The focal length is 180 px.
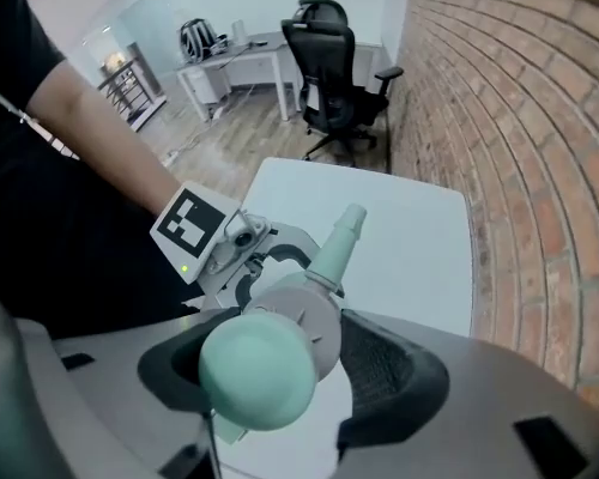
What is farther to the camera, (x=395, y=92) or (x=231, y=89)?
(x=231, y=89)

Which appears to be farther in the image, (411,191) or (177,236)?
(411,191)

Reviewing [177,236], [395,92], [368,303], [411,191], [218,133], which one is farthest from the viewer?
[218,133]

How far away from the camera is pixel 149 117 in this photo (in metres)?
2.218

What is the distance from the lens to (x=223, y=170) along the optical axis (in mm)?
1530

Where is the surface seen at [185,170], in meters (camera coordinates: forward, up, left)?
(1.598, 0.702, 1.189)

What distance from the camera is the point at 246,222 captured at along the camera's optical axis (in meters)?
0.178

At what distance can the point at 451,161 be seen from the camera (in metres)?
0.481

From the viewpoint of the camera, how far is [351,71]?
0.673m

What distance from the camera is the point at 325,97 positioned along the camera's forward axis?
913mm

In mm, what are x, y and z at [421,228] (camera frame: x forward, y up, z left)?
(390, 23, -291)

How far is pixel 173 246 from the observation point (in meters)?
0.152

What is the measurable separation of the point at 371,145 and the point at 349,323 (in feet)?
5.502

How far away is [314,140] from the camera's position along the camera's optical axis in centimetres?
155.1

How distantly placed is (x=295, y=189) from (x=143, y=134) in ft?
10.939

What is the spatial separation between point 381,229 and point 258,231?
0.313m

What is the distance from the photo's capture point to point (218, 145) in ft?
5.477

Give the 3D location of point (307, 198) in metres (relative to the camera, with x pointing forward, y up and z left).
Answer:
(0.445, 0.103, -0.020)

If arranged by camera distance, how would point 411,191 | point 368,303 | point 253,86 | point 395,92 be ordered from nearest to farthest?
point 368,303 < point 411,191 < point 395,92 < point 253,86

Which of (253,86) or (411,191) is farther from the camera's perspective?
(253,86)

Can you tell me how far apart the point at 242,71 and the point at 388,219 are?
2820 mm

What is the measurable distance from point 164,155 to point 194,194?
2.423 meters

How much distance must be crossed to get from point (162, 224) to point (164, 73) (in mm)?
3883
